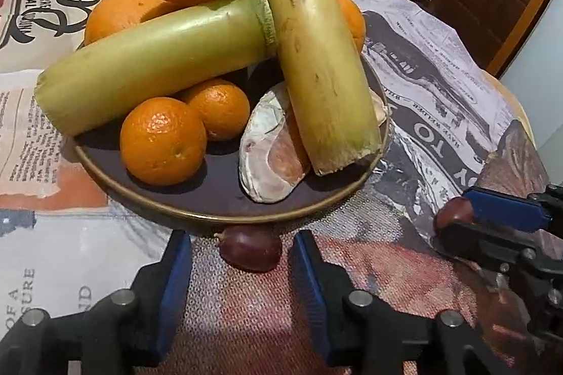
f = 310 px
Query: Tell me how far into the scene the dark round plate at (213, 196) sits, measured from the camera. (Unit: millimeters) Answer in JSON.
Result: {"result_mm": 132}
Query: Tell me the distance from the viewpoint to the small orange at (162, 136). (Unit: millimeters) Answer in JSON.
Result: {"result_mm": 116}
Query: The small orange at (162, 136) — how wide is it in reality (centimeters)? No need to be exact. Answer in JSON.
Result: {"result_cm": 4}
